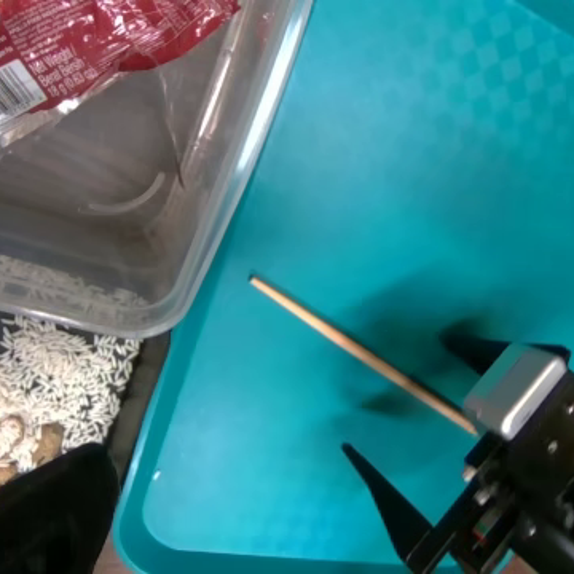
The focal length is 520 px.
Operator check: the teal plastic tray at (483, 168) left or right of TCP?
I'd say right.
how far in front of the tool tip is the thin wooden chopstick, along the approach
Looks like 21.2 centimeters.
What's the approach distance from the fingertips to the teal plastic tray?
It's 24.5 centimeters.
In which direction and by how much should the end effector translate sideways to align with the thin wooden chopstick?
Approximately 3.6 centimeters right.
